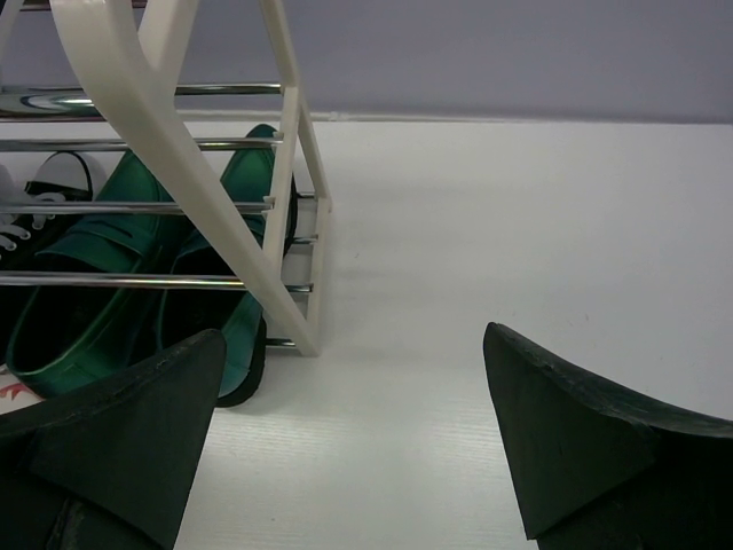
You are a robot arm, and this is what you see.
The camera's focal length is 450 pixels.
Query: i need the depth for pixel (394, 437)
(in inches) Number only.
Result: 17.1
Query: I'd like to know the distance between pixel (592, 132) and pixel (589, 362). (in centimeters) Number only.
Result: 29.0
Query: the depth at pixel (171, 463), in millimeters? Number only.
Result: 109
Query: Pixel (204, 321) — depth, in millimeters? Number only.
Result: 368
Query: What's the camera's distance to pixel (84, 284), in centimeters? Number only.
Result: 30.8
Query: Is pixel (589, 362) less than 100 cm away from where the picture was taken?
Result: Yes
